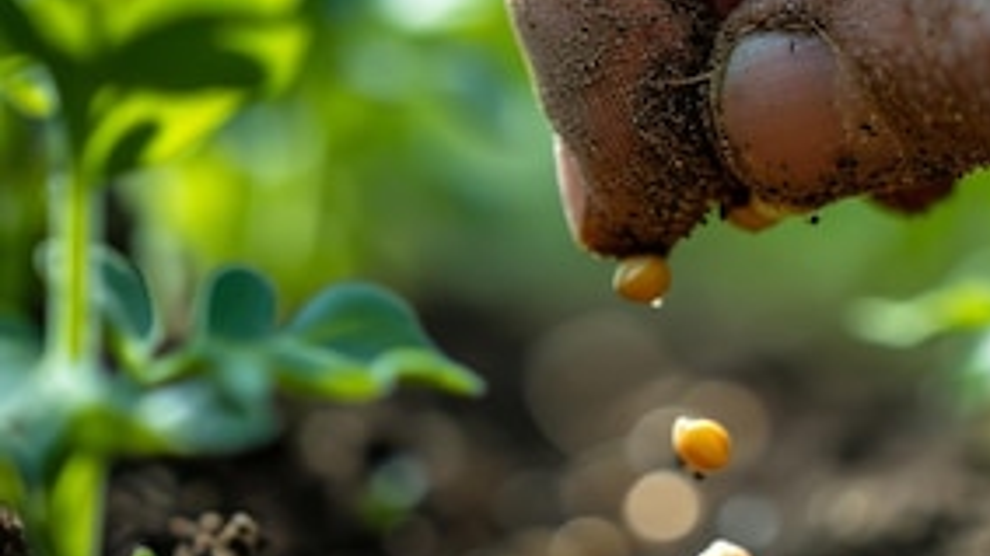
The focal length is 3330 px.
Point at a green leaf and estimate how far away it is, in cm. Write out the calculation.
Position in the image: (365, 347)
Edges: (281, 333), (481, 379)
Size in pixels = √((481 - 281)² + (379 - 333)²) = 205 px
Actual size ≈ 2.2 cm
Depth = focal length · actual size / size in pixels = 3330 · 2.2 / 205 = 35.7 cm
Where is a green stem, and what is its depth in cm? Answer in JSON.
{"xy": [71, 466], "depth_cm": 34.4}
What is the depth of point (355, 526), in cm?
50.2
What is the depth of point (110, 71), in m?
0.36
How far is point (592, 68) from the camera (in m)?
0.39
